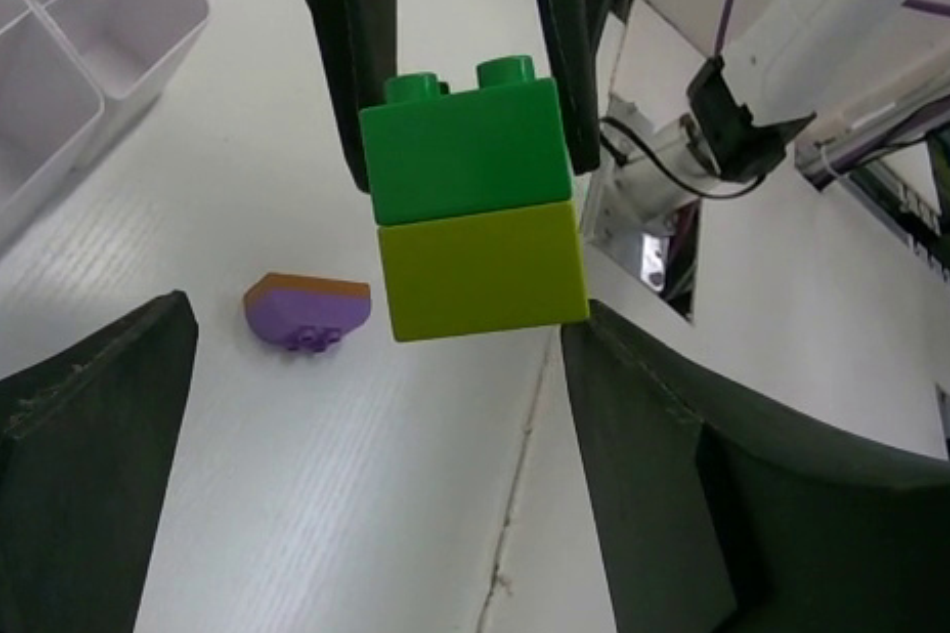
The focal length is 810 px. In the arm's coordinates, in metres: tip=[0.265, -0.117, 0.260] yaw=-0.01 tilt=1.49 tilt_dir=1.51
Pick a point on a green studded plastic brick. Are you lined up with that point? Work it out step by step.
Green studded plastic brick: at (467, 146)
Going straight down, the gripper lands at: (374, 317)
Error right in the image ≈ -0.005 m (measured parallel to the ground, though from here the point appears right of the landing spot)
Error up in the image ≈ 0.011 m
Image right, in the arm's axes = (cos(yaw), sin(yaw)) = (cos(-0.01), sin(-0.01)) = (1.000, -0.010)
Image up, in the arm's axes = (-sin(yaw), cos(yaw)) = (0.010, 1.000)
Move = error right × image right + error up × image up = -0.005 × (1.000, -0.010) + 0.011 × (0.010, 1.000) = (-0.005, 0.011) m
Goal = tip + move = (0.265, -0.117) + (-0.005, 0.011) = (0.260, -0.106) m
Length of the move = √((-0.005)² + 0.011²) = 0.012 m
Lined up (within 0.02 m)? 0.012 < 0.02, so yes
